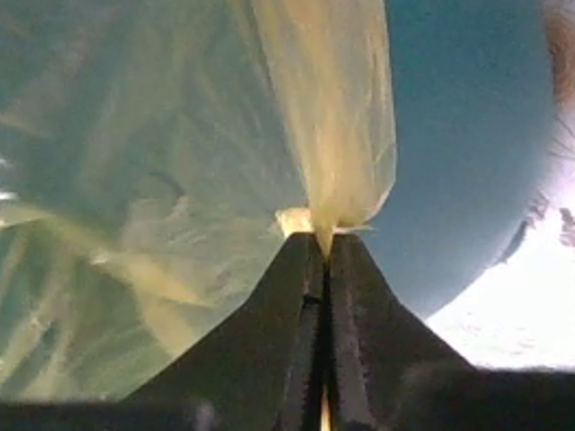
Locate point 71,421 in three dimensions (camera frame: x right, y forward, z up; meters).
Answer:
(-0.009, 0.035, -0.008)

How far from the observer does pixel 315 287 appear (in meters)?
0.115

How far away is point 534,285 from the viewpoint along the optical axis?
1.183 ft

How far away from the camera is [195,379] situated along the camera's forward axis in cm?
8.5

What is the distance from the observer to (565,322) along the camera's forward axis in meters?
0.354

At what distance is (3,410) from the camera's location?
0.117ft

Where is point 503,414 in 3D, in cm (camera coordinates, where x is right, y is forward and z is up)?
(0.9, 3.5, -0.8)

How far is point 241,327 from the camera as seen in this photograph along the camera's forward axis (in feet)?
0.326

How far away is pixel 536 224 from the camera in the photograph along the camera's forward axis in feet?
1.166

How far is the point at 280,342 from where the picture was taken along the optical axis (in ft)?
0.311

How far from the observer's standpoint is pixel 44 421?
35 millimetres
